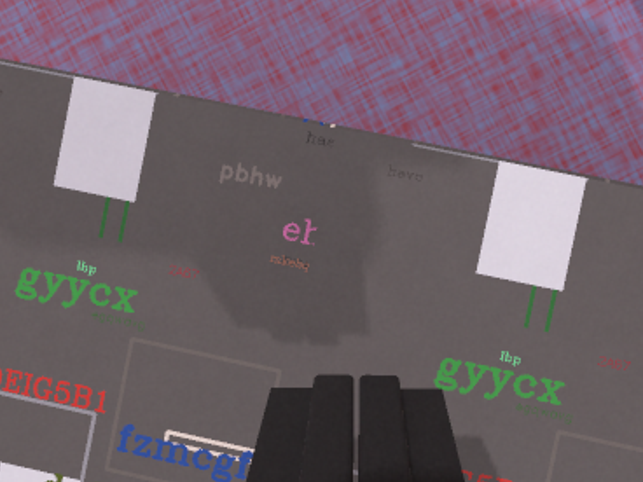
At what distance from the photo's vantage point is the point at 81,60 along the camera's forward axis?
189 mm

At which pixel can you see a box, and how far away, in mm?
(331, 254), 116 mm

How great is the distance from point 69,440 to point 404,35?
0.143m

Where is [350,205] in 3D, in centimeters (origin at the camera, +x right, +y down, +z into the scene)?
(0.6, -0.7, 11.5)

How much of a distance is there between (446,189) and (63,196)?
8.0 centimetres

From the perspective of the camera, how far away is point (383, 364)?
116 millimetres

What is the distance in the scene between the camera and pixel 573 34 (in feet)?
0.554

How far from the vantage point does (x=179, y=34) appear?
0.605ft

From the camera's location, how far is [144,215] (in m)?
0.120

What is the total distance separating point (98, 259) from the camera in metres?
0.122

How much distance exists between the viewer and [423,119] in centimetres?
17.7

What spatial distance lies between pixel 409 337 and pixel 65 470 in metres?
0.078

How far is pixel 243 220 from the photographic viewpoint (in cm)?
11.8

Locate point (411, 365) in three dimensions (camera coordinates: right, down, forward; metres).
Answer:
(0.019, 0.026, 0.116)
